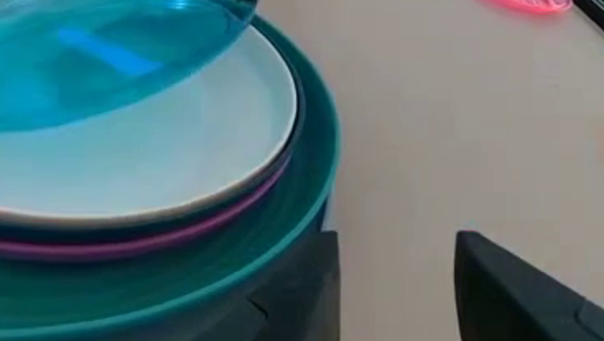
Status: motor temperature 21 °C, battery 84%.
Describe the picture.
A stack of colourful plates with a translucent blue item on top sits on a pale surface, with dark gripper fingers at the bottom edge and something bright pink at the top.
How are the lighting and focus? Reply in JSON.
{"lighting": "soft and fairly even", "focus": "slightly blurry"}
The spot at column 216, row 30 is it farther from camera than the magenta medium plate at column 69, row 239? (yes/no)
yes
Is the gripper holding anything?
No, its jaws are open with nothing gripped between them.
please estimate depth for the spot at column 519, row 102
16.7 in
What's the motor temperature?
21 °C
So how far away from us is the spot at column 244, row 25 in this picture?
11.5 in
